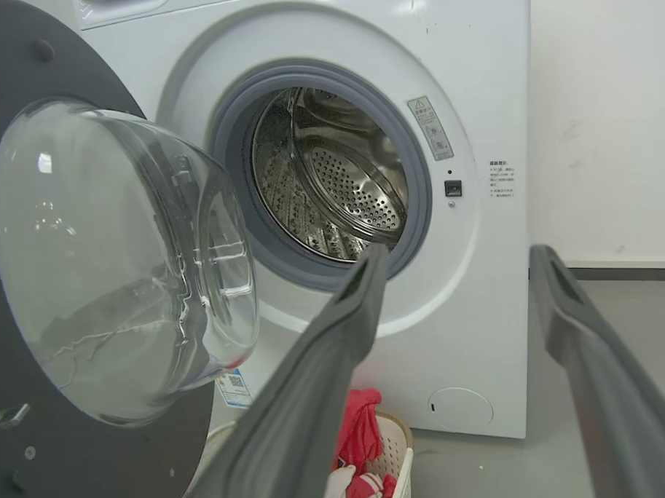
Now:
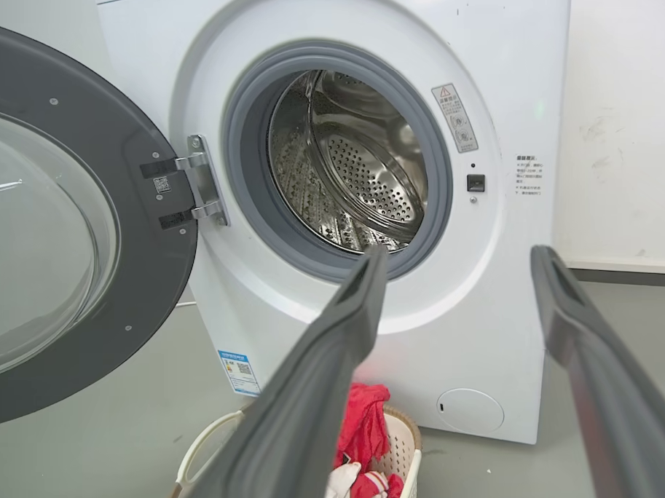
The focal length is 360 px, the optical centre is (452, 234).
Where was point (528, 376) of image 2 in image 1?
[513, 372]
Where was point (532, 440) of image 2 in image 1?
[522, 434]
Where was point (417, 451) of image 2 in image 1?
[409, 450]
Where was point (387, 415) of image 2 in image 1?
[379, 417]
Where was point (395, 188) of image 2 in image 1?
[380, 197]
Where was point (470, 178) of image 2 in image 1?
[447, 183]
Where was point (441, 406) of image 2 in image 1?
[431, 406]
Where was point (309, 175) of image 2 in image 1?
[294, 187]
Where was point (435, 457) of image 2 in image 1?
[428, 457]
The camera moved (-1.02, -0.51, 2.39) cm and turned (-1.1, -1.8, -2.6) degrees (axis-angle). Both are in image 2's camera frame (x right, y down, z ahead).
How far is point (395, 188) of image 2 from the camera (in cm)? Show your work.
Match in image 1: (380, 197)
Lens distortion: small
Without the rotation = (380, 197) rotated by (1.1, 1.8, 2.6) degrees = (393, 187)
Parallax in x = 393 - 395 = -2 px, too small to triangulate
Depth ≈ 89.4 cm
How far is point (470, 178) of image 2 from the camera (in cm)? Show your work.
Match in image 1: (447, 183)
Lens distortion: small
Without the rotation = (447, 183) rotated by (1.1, 1.8, 2.6) degrees = (461, 176)
Parallax in x = 461 - 470 = -9 px, too small to triangulate
Depth ≈ 45.4 cm
